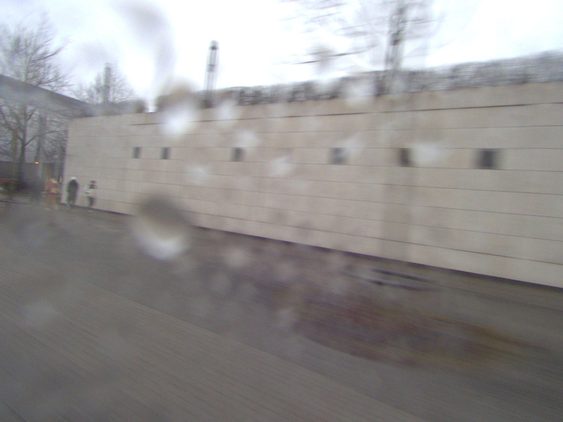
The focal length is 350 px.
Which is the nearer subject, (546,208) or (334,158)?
(546,208)

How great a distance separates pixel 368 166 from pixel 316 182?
210 centimetres

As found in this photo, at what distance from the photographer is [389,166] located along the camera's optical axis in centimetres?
1178

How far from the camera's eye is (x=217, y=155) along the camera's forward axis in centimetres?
1602

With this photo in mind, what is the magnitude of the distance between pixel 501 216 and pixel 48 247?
1180 cm

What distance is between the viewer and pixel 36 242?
8317 millimetres

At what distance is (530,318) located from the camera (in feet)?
19.5

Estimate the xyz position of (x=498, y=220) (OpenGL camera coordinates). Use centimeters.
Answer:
(632, -26, -1002)

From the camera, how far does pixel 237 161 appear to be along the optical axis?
15391mm

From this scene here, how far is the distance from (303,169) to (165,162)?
8097 mm

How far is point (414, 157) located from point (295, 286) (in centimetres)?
616

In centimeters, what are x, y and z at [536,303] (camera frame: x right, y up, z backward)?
(536, -187, -715)

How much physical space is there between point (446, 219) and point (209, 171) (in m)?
10.3

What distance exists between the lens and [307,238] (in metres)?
13.3

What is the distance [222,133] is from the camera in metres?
15.9

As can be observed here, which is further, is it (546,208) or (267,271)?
(546,208)

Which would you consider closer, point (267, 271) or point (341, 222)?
point (267, 271)

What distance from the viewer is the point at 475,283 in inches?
388

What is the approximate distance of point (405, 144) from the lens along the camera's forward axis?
5.18 meters

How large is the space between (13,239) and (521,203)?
523 inches

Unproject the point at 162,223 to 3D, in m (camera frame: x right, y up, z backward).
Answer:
(-5.76, -0.61, -16.97)

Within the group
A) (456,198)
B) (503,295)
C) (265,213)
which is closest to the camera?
(503,295)

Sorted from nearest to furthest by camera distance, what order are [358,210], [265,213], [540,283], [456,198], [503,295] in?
[503,295] → [540,283] → [456,198] → [358,210] → [265,213]
